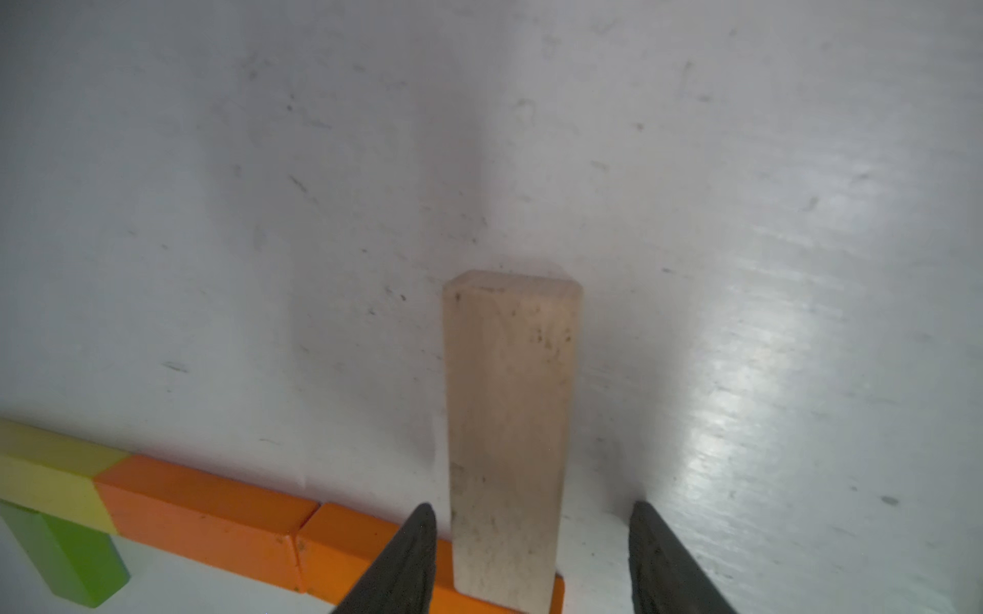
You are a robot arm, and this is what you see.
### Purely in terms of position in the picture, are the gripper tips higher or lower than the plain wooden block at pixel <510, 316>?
The gripper tips are lower in the picture.

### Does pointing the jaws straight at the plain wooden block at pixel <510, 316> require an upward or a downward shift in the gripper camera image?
Looks like up.

